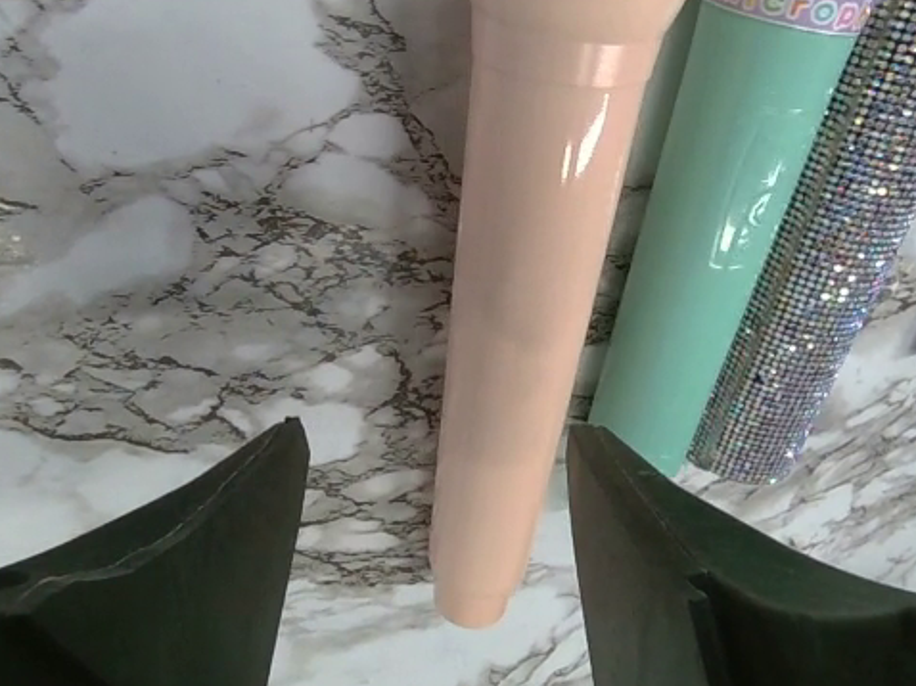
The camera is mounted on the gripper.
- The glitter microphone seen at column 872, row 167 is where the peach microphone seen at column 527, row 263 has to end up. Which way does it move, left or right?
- Right.
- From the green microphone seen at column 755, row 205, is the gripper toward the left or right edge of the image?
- Left.
